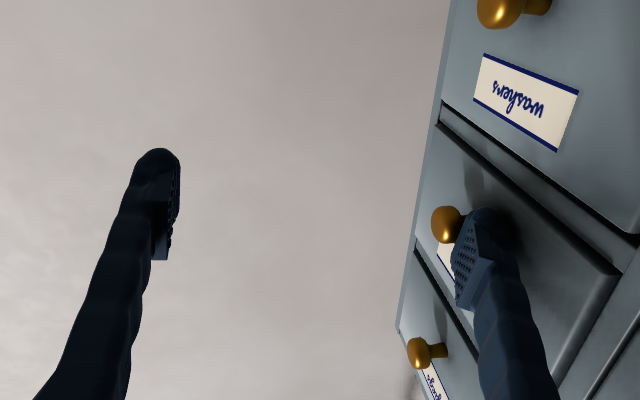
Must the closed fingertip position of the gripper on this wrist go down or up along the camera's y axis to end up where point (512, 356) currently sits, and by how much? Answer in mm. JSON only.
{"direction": "down", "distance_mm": 37}

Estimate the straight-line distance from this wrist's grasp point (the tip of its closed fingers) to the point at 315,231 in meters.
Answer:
0.386

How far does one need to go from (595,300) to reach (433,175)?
12.0cm

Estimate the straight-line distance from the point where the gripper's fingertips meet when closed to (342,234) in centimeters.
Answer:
39.8

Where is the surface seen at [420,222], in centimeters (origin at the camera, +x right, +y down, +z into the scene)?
(6.7, 1.5, 25.9)

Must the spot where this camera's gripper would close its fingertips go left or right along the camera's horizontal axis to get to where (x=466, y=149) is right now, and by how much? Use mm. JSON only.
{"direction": "right", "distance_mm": 73}

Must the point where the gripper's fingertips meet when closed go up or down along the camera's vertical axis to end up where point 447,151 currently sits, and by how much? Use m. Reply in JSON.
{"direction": "up", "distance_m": 0.031}

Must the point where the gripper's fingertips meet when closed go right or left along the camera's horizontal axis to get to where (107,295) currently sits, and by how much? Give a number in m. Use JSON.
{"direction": "left", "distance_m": 0.053}

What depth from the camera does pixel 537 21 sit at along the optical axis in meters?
0.142

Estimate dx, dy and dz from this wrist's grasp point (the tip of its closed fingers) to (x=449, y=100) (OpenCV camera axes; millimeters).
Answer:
(69, -58, 34)

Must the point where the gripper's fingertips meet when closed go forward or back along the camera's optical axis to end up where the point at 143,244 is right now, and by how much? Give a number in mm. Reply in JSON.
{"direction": "back", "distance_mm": 61}

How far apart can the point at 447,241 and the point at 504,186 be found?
3.5 centimetres

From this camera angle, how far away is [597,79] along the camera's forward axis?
0.119 m

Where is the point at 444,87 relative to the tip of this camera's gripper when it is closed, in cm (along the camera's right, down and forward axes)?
(6.8, -6.6, 3.9)

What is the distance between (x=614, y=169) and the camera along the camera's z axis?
0.379 feet

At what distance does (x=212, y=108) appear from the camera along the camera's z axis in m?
0.446

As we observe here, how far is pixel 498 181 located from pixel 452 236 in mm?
31

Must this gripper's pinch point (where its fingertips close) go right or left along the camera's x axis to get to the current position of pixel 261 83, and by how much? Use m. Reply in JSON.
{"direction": "left", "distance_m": 0.067}

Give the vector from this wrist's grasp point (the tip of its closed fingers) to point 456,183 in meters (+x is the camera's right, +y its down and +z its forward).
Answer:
(0.071, -0.013, 0.031)

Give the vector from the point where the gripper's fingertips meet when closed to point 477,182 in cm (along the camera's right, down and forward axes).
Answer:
(7.4, -1.2, 1.0)
